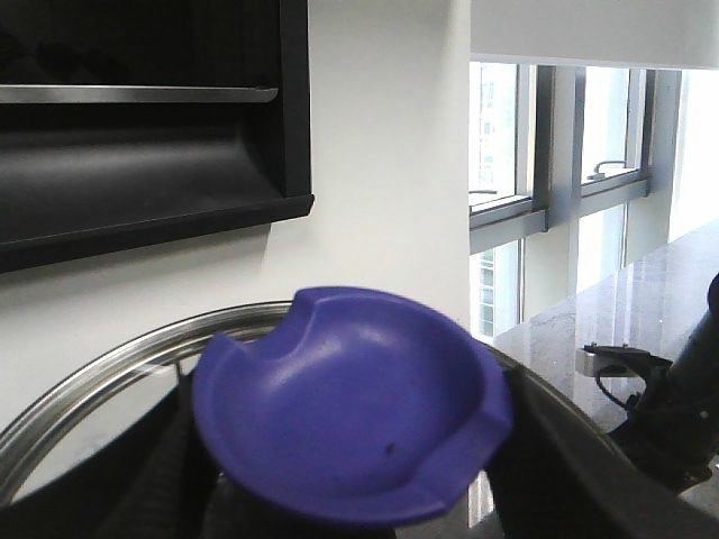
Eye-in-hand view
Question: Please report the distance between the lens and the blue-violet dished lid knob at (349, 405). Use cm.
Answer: Close to 11.8 cm.

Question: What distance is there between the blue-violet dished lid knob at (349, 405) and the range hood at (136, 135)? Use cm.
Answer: Approximately 43.5 cm.

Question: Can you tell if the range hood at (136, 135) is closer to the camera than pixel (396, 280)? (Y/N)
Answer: Y

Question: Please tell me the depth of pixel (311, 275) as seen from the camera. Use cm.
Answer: Looks like 68.5 cm.

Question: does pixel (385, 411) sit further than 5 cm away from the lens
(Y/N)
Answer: Y

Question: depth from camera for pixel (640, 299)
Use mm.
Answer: I'd estimate 1154 mm.

